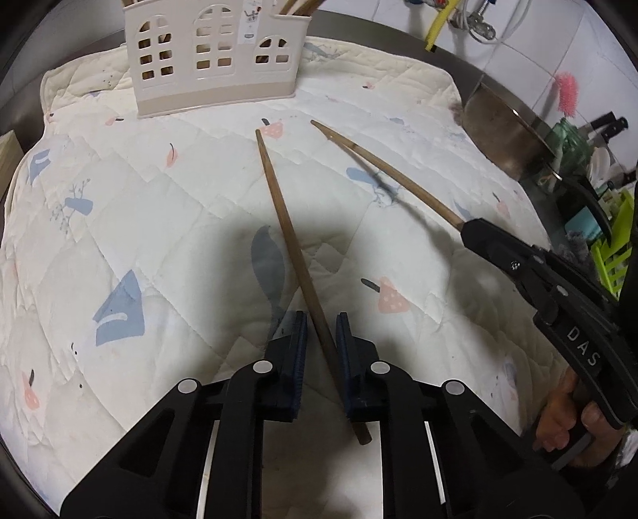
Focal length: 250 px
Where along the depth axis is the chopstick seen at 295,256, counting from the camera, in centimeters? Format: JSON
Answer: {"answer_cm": 14.2}
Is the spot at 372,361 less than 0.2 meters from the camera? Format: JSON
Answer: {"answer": true}
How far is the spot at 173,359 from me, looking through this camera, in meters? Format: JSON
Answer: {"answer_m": 0.100}
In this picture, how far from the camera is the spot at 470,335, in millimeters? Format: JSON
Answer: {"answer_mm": 140}
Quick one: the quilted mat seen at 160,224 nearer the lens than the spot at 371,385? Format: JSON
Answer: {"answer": false}
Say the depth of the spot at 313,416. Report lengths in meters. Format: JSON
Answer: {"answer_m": 0.102}
